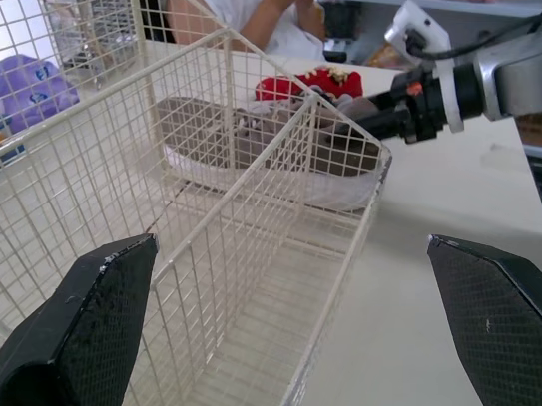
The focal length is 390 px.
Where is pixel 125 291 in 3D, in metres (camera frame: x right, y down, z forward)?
(-0.029, 0.018, 0.078)

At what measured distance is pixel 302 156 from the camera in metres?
0.34

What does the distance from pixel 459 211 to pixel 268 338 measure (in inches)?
10.21

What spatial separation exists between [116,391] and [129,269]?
0.02 m

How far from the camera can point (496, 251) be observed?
80 millimetres

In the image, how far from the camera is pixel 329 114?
1.058 ft

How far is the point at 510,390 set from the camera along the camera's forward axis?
7.0cm

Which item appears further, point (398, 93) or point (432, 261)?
point (398, 93)

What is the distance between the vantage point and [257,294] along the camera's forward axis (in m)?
0.33

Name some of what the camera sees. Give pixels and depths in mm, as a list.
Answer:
- grey shoe [235,137]: 369 mm

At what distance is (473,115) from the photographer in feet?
1.10

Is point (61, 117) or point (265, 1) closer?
point (61, 117)

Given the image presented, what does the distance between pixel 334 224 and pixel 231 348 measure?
0.17 metres

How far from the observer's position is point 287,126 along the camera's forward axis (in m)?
0.25

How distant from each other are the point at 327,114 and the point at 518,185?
0.30m

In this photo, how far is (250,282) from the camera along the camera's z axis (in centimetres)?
33.5

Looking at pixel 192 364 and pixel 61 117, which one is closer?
pixel 61 117

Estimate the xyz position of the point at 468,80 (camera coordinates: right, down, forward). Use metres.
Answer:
(0.157, -0.097, 0.319)
